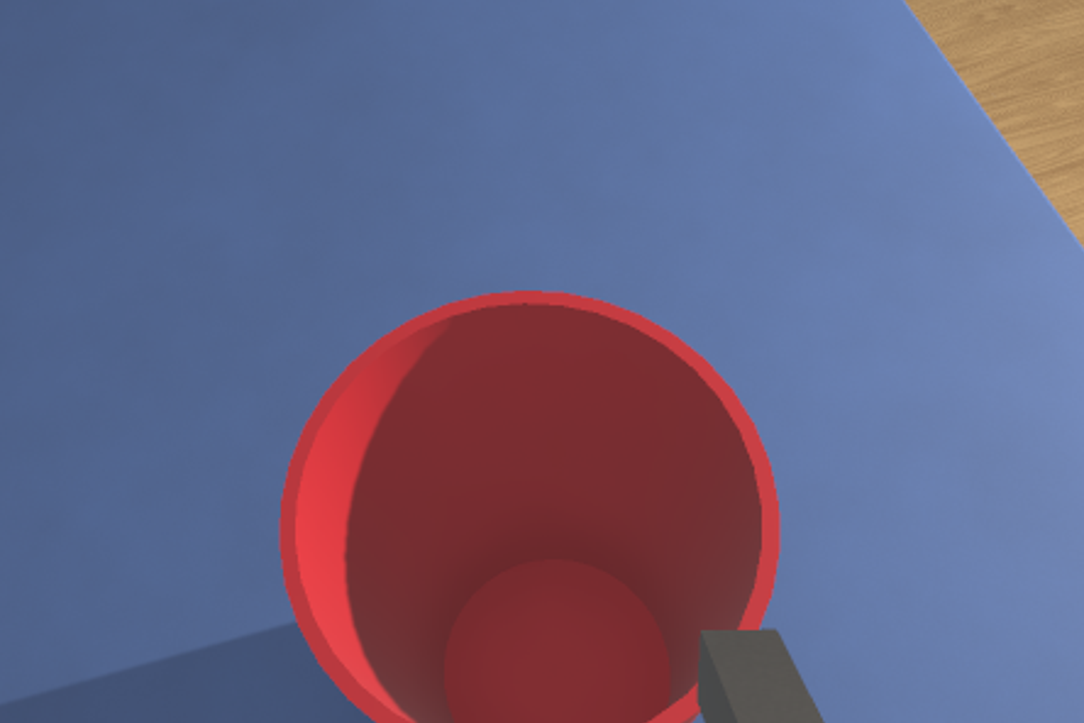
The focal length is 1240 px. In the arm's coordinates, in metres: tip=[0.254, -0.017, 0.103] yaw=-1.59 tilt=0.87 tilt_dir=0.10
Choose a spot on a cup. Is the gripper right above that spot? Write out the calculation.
Cup: at (528, 533)
Where the gripper would land if lowered straight down: below the picture
Error right in the picture ≈ 0.019 m
Error up in the picture ≈ 0.071 m
Picture right, in the arm's axes = (cos(yaw), sin(yaw)) = (cos(-1.59), sin(-1.59)) = (-0.019, -1.000)
Picture up, in the arm's axes = (-sin(yaw), cos(yaw)) = (1.000, -0.019)
Move = error right × picture right + error up × picture up = 0.019 × (-0.019, -1.000) + 0.071 × (1.000, -0.019) = (0.071, -0.020) m
Target = tip + move = (0.254, -0.017) + (0.071, -0.020) = (0.325, -0.037) m
Distance to move = √(0.071² + (-0.020)²) = 0.074 m
Lined up (within 0.02 m)? 0.074 ≥ 0.02, so no
